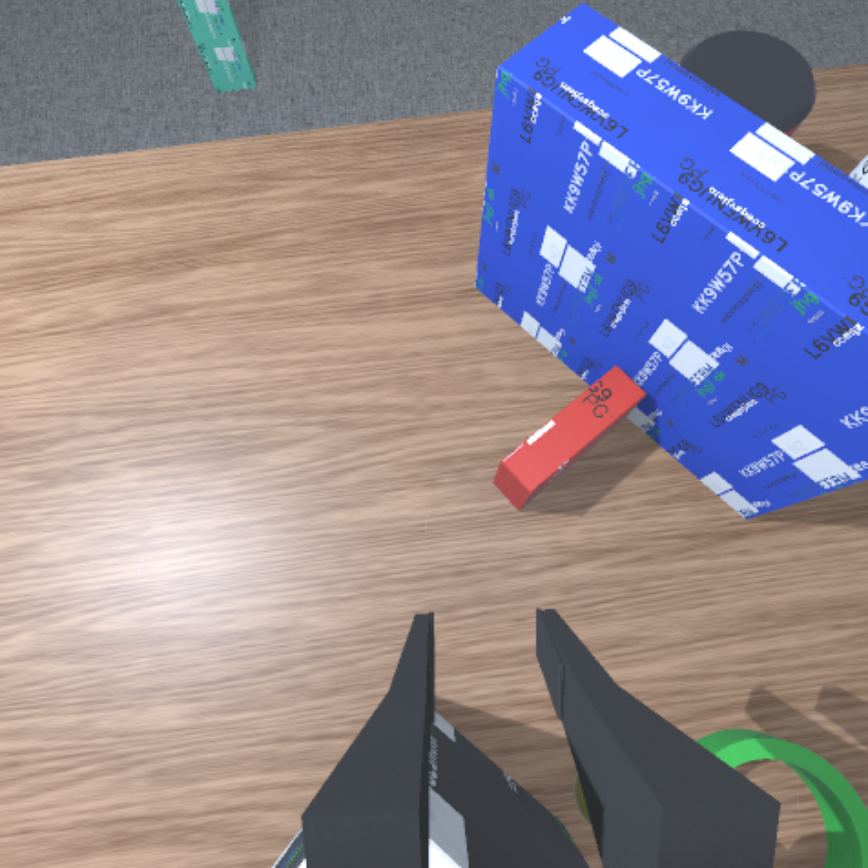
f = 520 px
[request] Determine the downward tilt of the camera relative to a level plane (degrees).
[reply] 70°
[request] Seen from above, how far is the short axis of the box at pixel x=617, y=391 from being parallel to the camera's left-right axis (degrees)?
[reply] 52°
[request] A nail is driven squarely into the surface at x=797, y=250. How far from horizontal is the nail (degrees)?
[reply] 90°
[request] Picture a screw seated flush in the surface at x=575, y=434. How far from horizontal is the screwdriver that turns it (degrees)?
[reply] 90°
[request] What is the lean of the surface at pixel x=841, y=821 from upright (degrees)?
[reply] 1°
